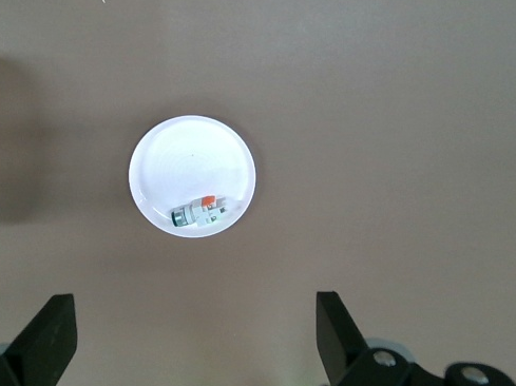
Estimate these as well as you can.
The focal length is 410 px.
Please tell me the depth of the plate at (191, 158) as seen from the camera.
It's 60.4 cm away.
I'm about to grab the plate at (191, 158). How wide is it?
Looks like 18.4 cm.
